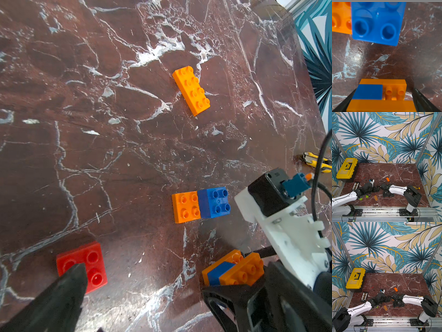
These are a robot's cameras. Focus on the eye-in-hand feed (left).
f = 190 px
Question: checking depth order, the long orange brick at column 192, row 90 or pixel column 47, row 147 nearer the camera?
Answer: pixel column 47, row 147

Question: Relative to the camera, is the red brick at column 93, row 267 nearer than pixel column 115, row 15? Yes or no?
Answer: Yes

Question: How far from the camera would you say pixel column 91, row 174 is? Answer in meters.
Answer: 0.186

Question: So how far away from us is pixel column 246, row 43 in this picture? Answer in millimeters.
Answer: 395

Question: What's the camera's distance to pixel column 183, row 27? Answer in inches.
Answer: 11.8

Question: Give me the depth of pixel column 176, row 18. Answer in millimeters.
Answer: 297

